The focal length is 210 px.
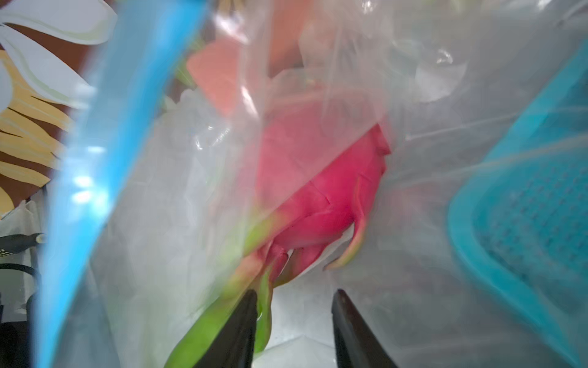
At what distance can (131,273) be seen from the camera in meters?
0.275

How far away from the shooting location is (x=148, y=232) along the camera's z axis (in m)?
0.297

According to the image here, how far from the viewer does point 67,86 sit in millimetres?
338

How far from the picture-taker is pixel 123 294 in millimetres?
264

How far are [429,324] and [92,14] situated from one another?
1.901ft

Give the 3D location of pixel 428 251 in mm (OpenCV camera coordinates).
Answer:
(143, 66, 216)

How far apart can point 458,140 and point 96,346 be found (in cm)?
49.7

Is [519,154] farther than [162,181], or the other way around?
[162,181]

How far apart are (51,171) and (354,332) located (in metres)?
0.569

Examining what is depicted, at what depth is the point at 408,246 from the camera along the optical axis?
22.2cm

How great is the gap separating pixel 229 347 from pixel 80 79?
0.486m

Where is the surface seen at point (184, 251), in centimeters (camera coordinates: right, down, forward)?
(-14.5, 8.3, 27.4)

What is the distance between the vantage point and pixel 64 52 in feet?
1.038

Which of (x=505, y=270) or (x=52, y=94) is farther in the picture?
(x=52, y=94)

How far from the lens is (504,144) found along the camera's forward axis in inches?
5.66

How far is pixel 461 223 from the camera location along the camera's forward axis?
0.127 meters

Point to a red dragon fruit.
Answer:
(321,197)

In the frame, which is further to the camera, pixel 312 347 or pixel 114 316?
pixel 114 316
